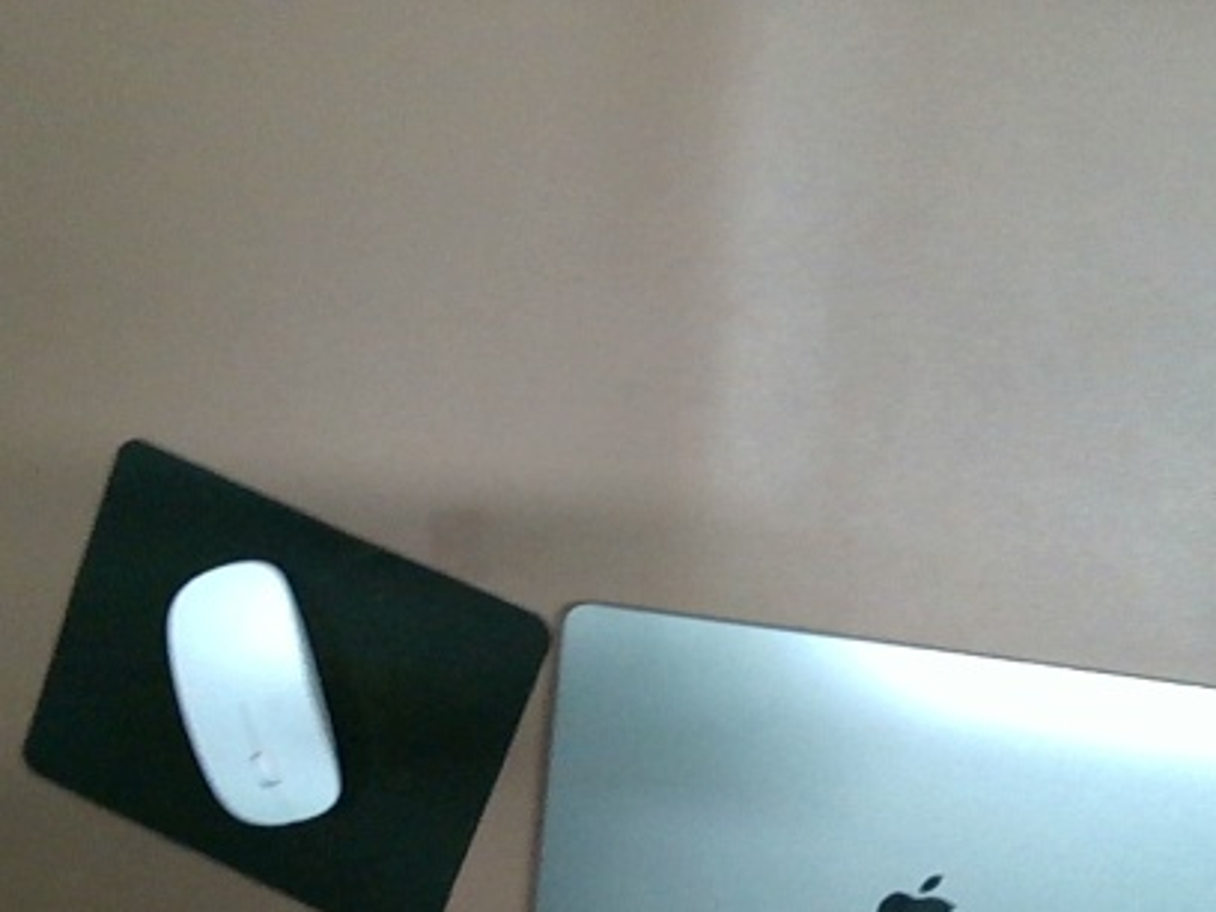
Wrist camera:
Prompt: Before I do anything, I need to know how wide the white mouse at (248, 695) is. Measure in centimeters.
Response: roughly 6.2 centimeters

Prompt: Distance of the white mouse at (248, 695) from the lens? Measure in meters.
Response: It's about 0.474 meters away.

